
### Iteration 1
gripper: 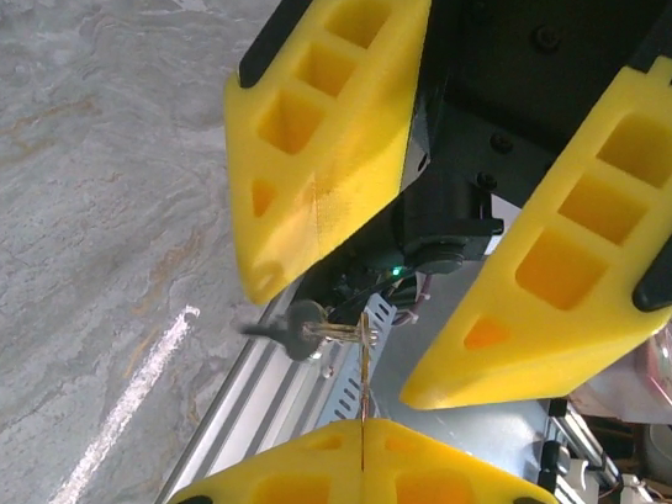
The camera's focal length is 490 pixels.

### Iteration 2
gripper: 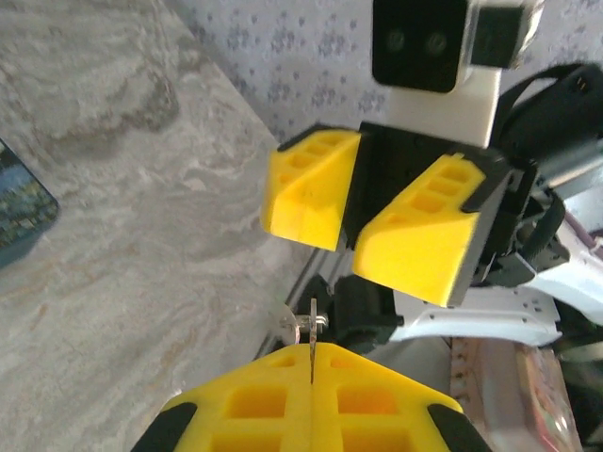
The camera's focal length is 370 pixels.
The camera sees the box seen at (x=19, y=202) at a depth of 26cm.
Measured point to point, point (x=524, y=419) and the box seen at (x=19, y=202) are 72cm apart.
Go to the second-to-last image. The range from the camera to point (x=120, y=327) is 31cm.
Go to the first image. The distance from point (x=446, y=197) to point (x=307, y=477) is 32cm.
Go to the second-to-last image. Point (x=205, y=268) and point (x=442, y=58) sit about 28cm from each other.
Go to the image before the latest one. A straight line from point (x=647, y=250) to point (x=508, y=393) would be 3cm long.
